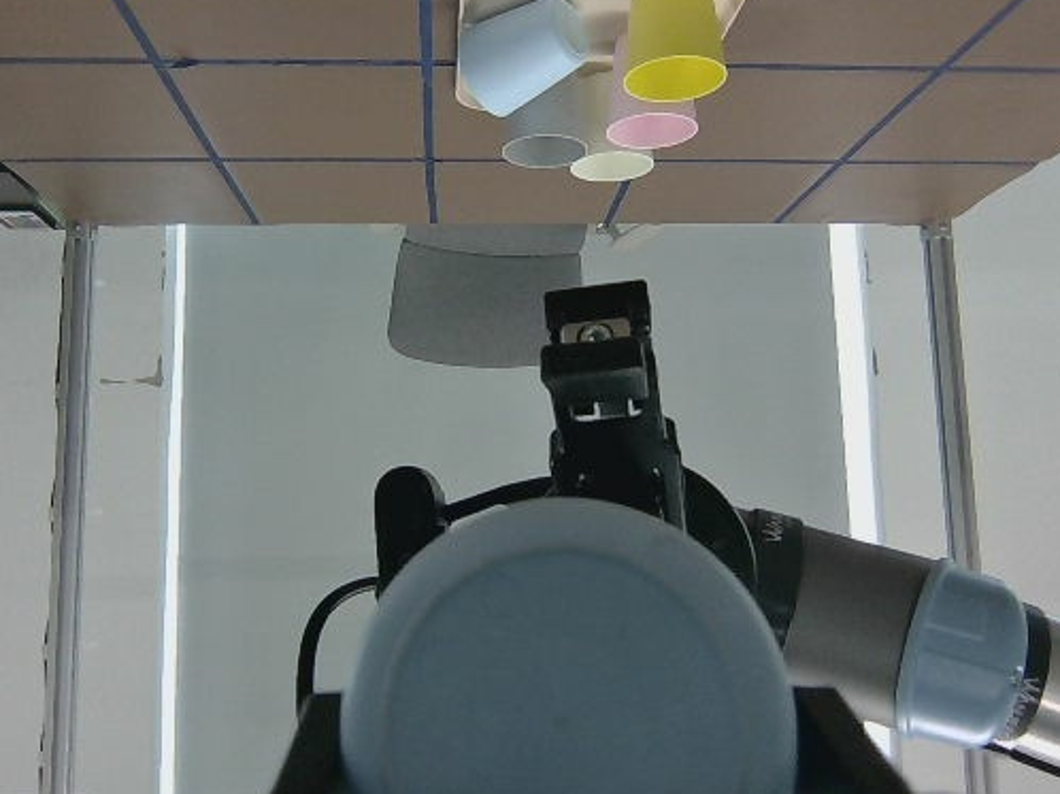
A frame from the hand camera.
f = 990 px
The cup at pixel (520, 52) is approximately 6.9 centimeters in width.
In the real world, the longest dimension of the cup at pixel (520, 52) is about 10.3 centimeters.
